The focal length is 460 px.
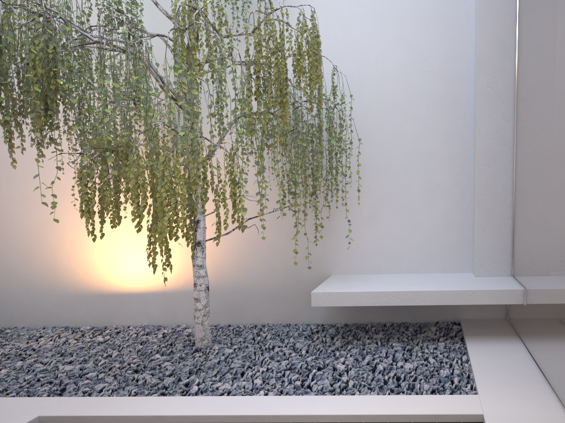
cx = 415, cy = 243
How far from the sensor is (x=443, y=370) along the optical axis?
9.06 feet

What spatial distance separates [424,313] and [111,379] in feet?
7.20

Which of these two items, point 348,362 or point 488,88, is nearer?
point 348,362

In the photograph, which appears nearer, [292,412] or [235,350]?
[292,412]

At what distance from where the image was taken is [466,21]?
11.9 feet

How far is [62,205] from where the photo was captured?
3.88 meters

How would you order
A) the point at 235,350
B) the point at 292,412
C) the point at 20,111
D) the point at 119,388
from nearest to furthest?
the point at 292,412 < the point at 20,111 < the point at 119,388 < the point at 235,350

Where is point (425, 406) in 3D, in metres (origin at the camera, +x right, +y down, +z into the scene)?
(0.07, 0.80, 2.26)

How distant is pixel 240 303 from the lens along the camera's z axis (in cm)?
391

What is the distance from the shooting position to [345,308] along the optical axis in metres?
3.88

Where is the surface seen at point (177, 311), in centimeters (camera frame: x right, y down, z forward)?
(-199, 58, 394)

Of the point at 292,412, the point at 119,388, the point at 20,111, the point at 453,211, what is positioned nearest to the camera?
the point at 292,412

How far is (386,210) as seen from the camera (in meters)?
3.79

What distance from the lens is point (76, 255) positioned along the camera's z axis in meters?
3.92

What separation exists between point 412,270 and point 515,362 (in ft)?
4.21

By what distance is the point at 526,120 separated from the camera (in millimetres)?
3083

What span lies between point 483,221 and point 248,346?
6.40 feet

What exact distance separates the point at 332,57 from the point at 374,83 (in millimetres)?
401

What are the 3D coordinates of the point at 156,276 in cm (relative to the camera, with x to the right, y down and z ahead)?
(-216, 28, 391)

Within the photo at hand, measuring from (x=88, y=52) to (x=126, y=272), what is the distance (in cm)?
178

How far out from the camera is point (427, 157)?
147 inches

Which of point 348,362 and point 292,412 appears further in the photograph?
point 348,362

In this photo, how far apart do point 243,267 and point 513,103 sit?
2.51 meters
